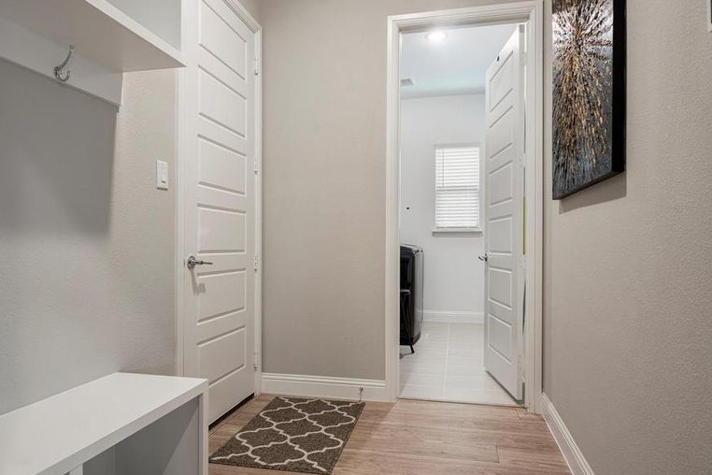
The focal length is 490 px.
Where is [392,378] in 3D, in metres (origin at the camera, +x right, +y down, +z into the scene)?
(0.22, 0.85, 2.94)

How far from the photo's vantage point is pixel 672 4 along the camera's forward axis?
3.92ft

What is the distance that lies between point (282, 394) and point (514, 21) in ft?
8.68

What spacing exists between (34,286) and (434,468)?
5.48ft

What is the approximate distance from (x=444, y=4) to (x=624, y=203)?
1.93 m

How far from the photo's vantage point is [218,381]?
2536 millimetres

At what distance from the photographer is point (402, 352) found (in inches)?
171

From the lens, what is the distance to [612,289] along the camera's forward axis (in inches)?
63.1

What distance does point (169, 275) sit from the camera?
82.7 inches

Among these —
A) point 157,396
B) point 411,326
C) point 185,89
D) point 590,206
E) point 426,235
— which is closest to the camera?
point 157,396

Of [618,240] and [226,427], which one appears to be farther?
[226,427]

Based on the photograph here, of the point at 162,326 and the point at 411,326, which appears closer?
the point at 162,326

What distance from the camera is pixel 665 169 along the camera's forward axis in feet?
4.00

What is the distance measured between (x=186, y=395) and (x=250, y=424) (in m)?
1.07

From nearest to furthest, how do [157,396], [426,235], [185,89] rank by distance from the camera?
[157,396] → [185,89] → [426,235]

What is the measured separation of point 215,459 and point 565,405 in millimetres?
1594

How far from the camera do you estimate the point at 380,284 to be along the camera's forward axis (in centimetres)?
295

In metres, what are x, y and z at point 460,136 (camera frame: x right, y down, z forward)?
(1.25, -1.21, 5.88)

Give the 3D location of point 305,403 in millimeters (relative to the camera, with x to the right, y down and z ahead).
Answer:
(-304, 988, 2887)

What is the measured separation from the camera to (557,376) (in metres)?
2.42

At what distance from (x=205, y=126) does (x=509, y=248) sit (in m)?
1.96

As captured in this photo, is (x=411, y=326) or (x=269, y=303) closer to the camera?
(x=269, y=303)

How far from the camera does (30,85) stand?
1.41 m
